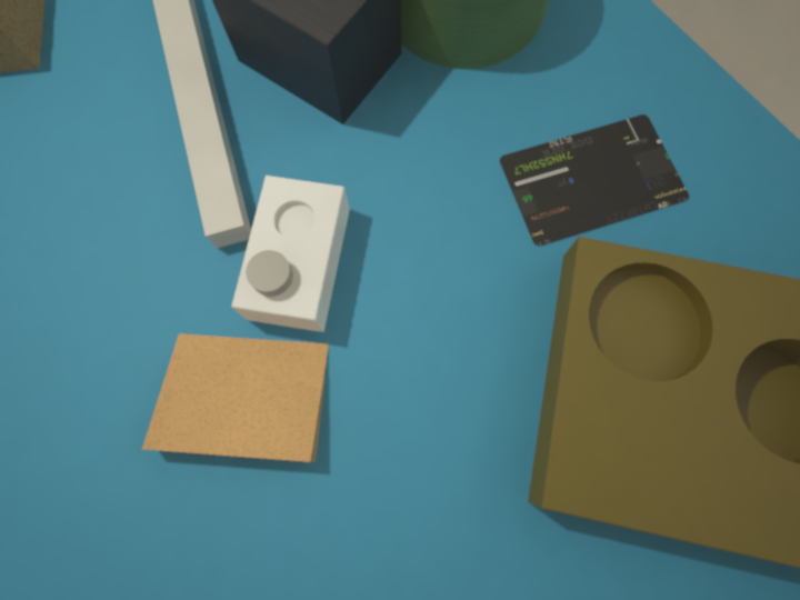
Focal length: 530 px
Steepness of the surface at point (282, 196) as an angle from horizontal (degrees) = 1
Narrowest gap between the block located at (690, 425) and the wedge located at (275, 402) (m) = 0.097
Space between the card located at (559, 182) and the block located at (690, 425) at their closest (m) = 0.008
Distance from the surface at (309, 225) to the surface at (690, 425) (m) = 0.187
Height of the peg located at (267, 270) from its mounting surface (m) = 0.008
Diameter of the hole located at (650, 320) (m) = 0.053
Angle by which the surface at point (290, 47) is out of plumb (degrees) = 0
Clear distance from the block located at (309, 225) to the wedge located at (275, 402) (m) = 0.006
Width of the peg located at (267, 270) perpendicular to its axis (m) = 0.019
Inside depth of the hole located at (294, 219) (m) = 0.004
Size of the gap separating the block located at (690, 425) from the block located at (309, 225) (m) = 0.108
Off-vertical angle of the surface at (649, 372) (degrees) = 90
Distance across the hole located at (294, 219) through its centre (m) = 0.019
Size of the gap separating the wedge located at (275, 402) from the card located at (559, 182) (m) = 0.115
